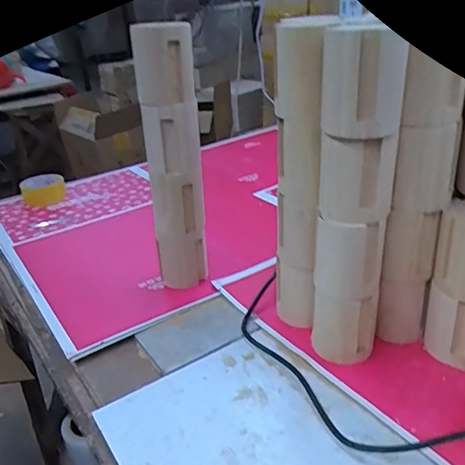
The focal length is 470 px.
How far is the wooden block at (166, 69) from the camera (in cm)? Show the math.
Edges: (162, 21), (162, 106)
Physical size: about 11.6 cm
Apparent size = 106 - 21 = 85 px
Depth = focal length * physical size / apparent size = 470 * 11.6 / 85 = 64.1 cm
